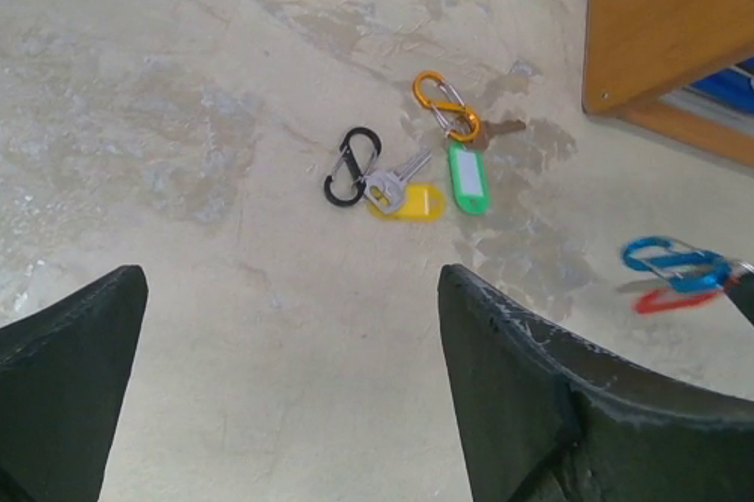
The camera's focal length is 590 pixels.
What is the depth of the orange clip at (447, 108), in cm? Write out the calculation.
Real size ≈ 5.1 cm
Edges: (418, 77), (474, 138)
Size in pixels = √((474 - 418)² + (138 - 77)²) = 83 px
Depth = focal length × real size / size in pixels = 590 × 5.1 / 83 = 36.3 cm
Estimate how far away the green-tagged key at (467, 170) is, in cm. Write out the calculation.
Real size ≈ 4.4 cm
Edges: (463, 144), (475, 213)
Size in pixels = √((475 - 463)² + (213 - 144)²) = 70 px
Depth = focal length × real size / size in pixels = 590 × 4.4 / 70 = 37.1 cm
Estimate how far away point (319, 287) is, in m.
0.314
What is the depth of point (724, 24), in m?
0.301
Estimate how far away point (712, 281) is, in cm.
22.0
